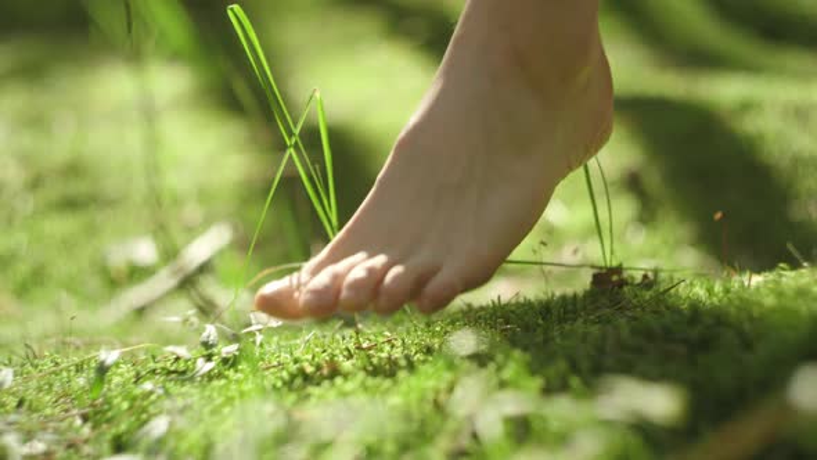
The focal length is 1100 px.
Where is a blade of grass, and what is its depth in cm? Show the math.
Pixel: (265, 212)
Opposite edges: (218, 317), (309, 99)
Span in the image = sqrt((309 - 218)^2 + (317 - 99)^2) = 236 px
Actual span ≈ 12.1 cm
Depth = focal length * actual span / span in the image = 1100 * 12.1 / 236 = 56.4 cm
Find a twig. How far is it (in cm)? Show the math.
Pixel: (596, 266)
Opposite edges: (504, 262), (705, 273)
Span in the image = sqrt((705 - 504)^2 + (273 - 262)^2) = 201 px
Actual span ≈ 10.6 cm
Depth = focal length * actual span / span in the image = 1100 * 10.6 / 201 = 58.0 cm
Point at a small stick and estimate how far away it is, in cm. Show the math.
Pixel: (171, 273)
Opposite edges: (108, 320), (231, 229)
Span in the image = sqrt((231 - 108)^2 + (320 - 229)^2) = 153 px
Actual span ≈ 12.8 cm
Depth = focal length * actual span / span in the image = 1100 * 12.8 / 153 = 92.0 cm
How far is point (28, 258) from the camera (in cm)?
99.1
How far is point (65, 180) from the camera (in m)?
1.187
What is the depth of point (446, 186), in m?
0.631
